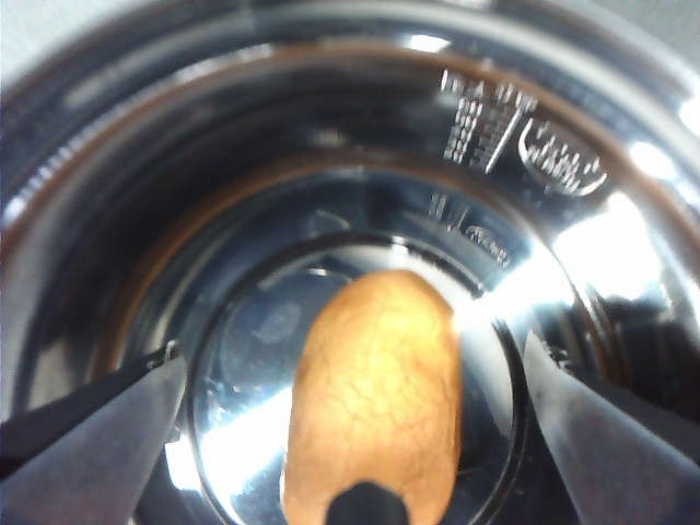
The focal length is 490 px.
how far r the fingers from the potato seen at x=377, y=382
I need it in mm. Distance is 9 millimeters.
